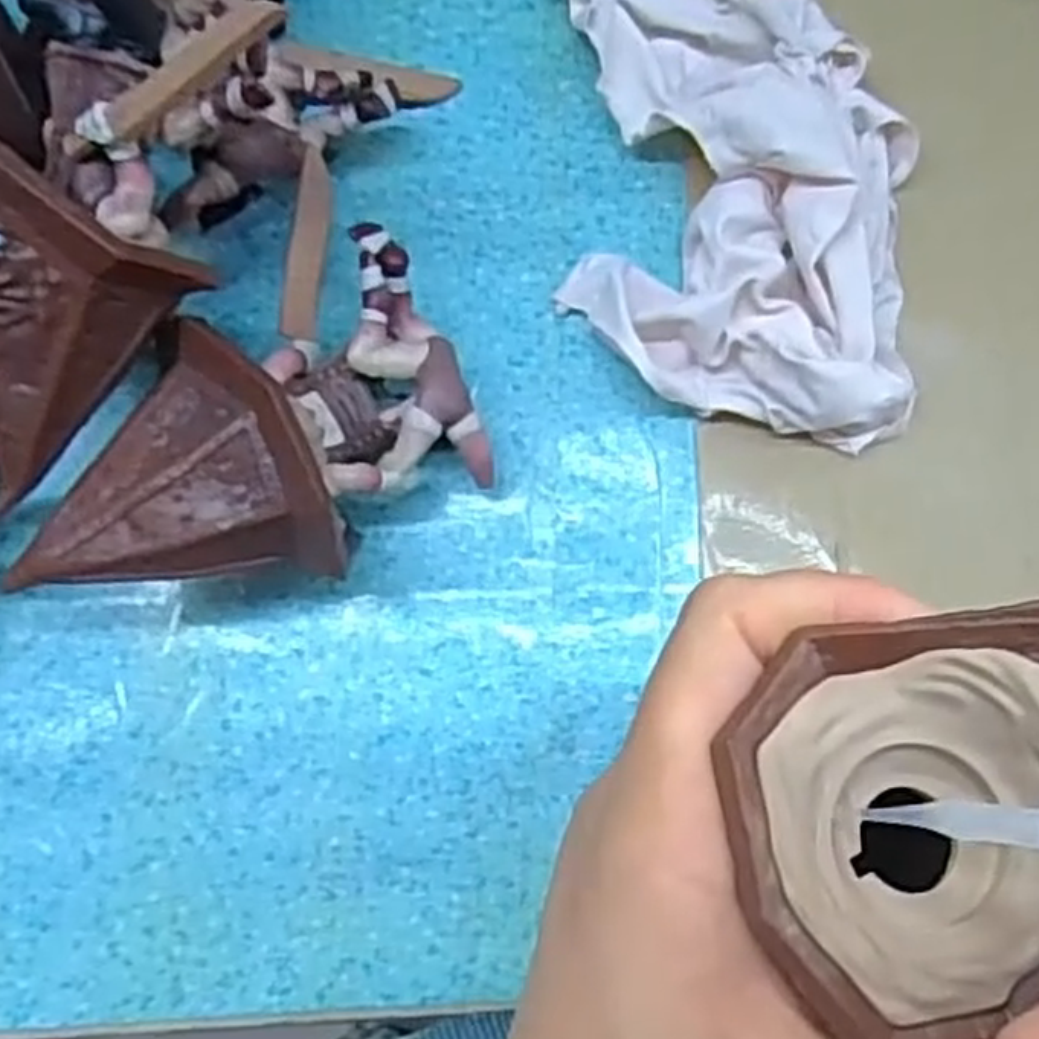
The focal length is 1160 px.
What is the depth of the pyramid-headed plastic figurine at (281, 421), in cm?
26.9
